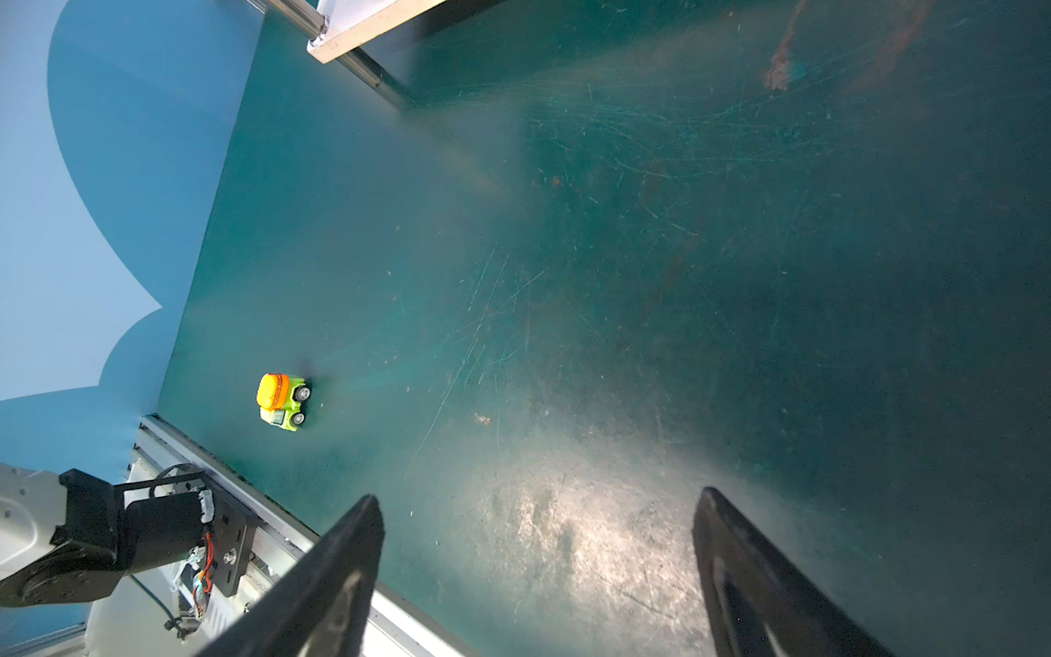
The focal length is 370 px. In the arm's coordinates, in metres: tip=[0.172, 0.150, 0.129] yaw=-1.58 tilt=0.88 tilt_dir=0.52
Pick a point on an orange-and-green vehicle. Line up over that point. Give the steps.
Orange-and-green vehicle: pixel (282, 393)
Going straight down, the gripper lands at: (644, 457)
Error right in the picture ~ -0.326 m
Error up in the picture ~ 0.037 m
Picture right, in the arm's axes = (cos(yaw), sin(yaw)) = (cos(-1.58), sin(-1.58)) = (-0.009, -1.000)
Picture up, in the arm's axes = (-sin(yaw), cos(yaw)) = (1.000, -0.009)
Move = error right * picture right + error up * picture up = -0.326 * (-0.009, -1.000) + 0.037 * (1.000, -0.009) = (0.040, 0.326) m
New position = tip + move = (0.172, 0.150) + (0.040, 0.326) = (0.212, 0.476) m
Distance to move = sqrt(0.040**2 + 0.326**2) = 0.328 m
Lined up before moving (within 0.02 m)? 0.328 >= 0.02, so no
